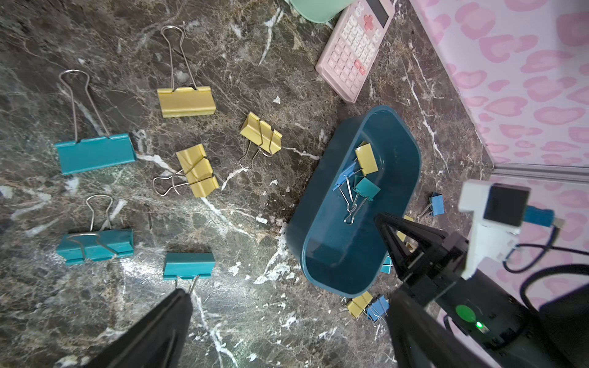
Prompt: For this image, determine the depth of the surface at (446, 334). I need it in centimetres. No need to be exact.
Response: The camera is 7 centimetres from the surface at (446, 334).

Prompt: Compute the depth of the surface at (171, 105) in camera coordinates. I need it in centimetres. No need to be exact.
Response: About 20 centimetres.

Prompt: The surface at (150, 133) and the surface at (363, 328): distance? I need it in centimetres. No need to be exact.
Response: roughly 51 centimetres

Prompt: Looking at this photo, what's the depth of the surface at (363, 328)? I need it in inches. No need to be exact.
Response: 17 inches.

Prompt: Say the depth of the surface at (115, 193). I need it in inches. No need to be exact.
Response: Maybe 8 inches.

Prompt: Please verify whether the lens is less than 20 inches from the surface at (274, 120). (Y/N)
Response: Y

